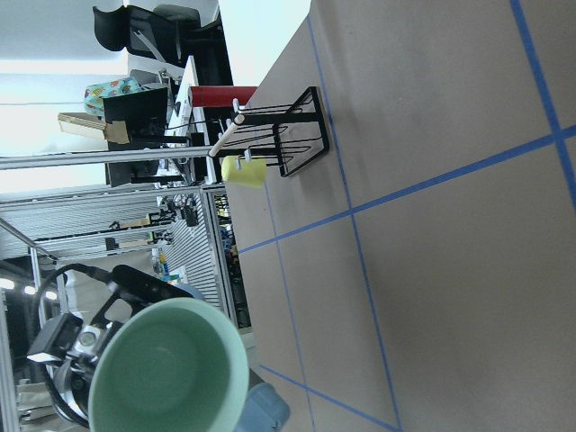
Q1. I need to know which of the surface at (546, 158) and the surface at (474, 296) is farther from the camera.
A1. The surface at (474, 296).

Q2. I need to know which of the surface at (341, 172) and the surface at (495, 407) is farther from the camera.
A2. The surface at (341, 172).

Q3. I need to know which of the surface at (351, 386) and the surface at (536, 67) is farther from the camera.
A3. The surface at (351, 386).

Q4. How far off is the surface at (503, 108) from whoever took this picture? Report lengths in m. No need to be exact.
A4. Approximately 0.46m.

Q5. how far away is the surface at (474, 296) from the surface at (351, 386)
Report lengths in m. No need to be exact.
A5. Approximately 0.43m.

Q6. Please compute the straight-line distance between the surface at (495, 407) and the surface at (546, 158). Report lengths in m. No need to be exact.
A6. Approximately 0.32m.

